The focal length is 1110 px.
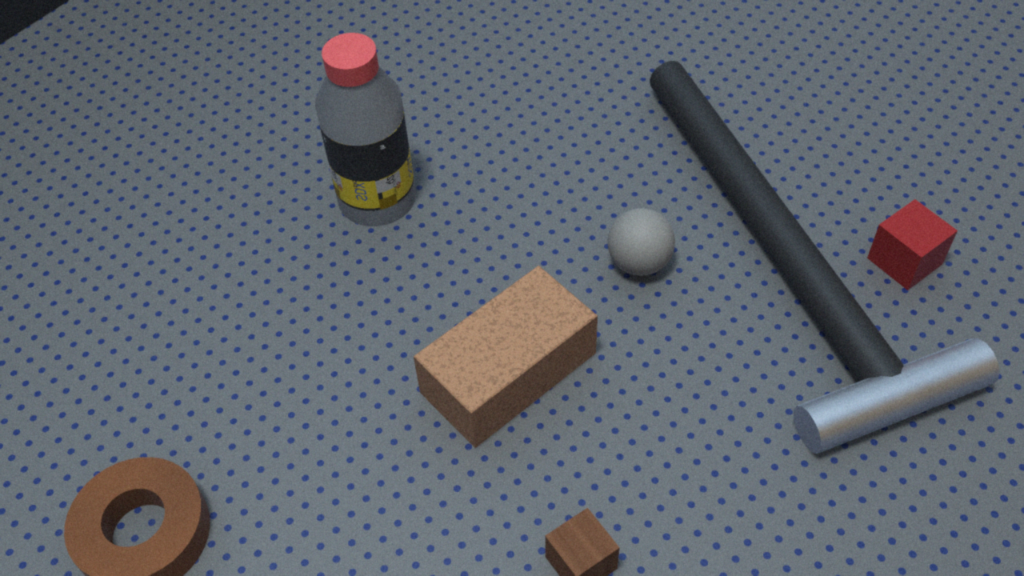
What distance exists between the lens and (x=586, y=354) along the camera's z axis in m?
0.627

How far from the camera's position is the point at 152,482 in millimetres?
574

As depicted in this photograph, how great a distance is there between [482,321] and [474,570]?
13.2 centimetres

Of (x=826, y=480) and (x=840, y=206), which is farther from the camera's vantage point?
(x=840, y=206)

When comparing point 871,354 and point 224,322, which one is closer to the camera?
point 871,354

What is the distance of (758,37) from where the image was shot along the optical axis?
0.794 m

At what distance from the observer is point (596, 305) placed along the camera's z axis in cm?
65.7

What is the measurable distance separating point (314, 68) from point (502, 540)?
385 millimetres

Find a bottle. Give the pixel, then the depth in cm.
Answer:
(364, 134), 63.4 cm

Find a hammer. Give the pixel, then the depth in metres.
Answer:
(823, 294), 0.627 metres

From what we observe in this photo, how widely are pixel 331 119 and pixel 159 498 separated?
227 millimetres

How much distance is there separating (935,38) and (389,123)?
408mm

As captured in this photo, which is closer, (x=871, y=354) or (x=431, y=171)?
(x=871, y=354)

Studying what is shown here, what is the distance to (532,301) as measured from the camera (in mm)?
612

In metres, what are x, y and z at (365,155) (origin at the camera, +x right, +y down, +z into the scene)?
(-0.086, -0.077, 0.648)

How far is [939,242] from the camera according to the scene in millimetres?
637

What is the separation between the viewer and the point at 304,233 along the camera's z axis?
0.697 metres

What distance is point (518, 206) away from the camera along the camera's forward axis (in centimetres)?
70.5

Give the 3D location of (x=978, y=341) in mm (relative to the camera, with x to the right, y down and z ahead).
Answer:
(254, 29, 604)
